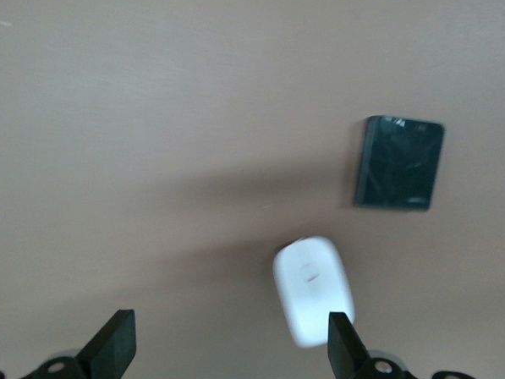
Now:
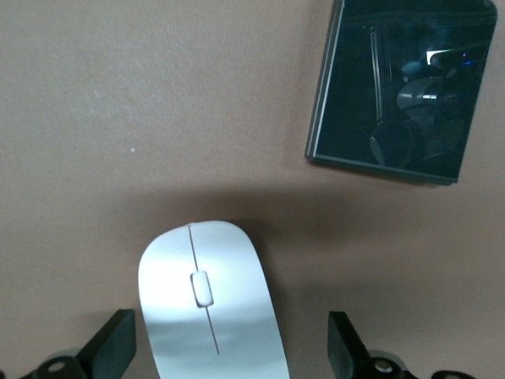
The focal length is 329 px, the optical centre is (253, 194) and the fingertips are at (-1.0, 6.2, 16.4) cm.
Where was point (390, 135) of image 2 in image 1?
[396, 192]
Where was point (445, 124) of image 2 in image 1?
[421, 185]
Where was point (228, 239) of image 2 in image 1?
[325, 246]
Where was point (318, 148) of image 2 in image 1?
[363, 201]
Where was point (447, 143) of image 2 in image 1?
[422, 194]
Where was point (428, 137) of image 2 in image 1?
[413, 194]
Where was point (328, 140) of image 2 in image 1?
[368, 196]
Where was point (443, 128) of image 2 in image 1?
[420, 189]
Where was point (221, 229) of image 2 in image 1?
[321, 241]
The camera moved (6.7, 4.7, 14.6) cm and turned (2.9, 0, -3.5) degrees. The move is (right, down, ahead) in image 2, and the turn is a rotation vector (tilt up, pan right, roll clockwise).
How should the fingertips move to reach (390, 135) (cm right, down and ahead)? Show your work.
In image 1: (396, 192)
Lens distortion: small
With the camera's turn undone = (396, 192) rotated by (-2.9, 0, 3.5) degrees = (396, 217)
Shift in y = 217 - 135 = 82 px
Pixels from centre = 217 - 194 = 23 px
Depth = (focal length · move down - pixels from centre · move ahead) / shift = (329 · 4.7 - 23 · 14.6) / 82 = (1546.3 - 335.8) / 82 = 1210.5 / 82 = 14.8 cm
Right of the camera = (x - centre x) · depth / focal length = (390 - 253) · 14.8 / 329 = 6.2 cm
Down from the camera = (y - centre y) · depth / focal length = (135 - 194) · 14.8 / 329 = -2.7 cm
Offset = (right, down, depth) - fingertips = (6.2, -2.7, 14.8) - (-1.0, 6.2, 16.4) = (7.2, -8.9, -1.6) cm
Between the fingers? no
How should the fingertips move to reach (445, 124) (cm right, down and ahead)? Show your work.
In image 1: (421, 185)
Lens distortion: small
With the camera's turn undone = (421, 185) rotated by (-2.9, 0, 3.5) degrees = (421, 212)
Shift in y = 212 - 124 = 88 px
Pixels from centre = 212 - 194 = 18 px
Depth = (focal length · move down - pixels from centre · move ahead) / shift = (329 · 4.7 - 18 · 14.6) / 88 = (1546.3 - 262.8) / 88 = 1283.5 / 88 = 14.6 cm
Right of the camera = (x - centre x) · depth / focal length = (445 - 253) · 14.6 / 329 = 8.5 cm
Down from the camera = (y - centre y) · depth / focal length = (124 - 194) · 14.6 / 329 = -3.1 cm
Offset = (right, down, depth) - fingertips = (8.5, -3.1, 14.6) - (-1.0, 6.2, 16.4) = (9.5, -9.3, -1.8) cm
Between the fingers? no
